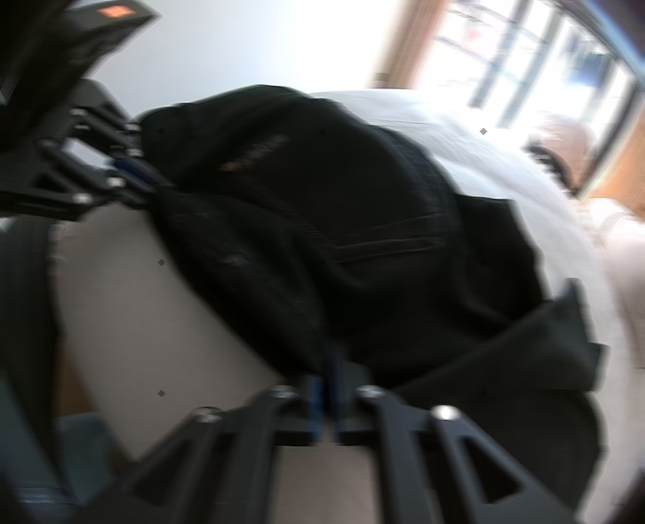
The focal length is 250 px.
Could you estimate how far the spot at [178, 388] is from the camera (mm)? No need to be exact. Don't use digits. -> one hundred seventeen millimetres
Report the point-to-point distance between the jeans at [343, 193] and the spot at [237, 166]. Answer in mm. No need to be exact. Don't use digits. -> seventy-six millimetres
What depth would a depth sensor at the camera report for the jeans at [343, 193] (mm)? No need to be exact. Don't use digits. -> one hundred forty-one millimetres
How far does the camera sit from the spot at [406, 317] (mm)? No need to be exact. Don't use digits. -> one hundred thirty-seven millimetres
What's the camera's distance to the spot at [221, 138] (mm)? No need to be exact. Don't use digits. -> one hundred forty-four millimetres
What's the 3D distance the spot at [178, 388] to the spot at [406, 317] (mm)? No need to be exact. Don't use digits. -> one hundred forty-one millimetres
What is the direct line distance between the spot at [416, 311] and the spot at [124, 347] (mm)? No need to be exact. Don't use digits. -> one hundred eighty-seven millimetres
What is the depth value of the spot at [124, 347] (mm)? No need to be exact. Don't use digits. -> one hundred seventeen millimetres
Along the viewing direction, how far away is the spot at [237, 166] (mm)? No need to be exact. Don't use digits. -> one hundred fifty millimetres
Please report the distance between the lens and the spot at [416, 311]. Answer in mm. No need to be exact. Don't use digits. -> one hundred thirty-eight millimetres
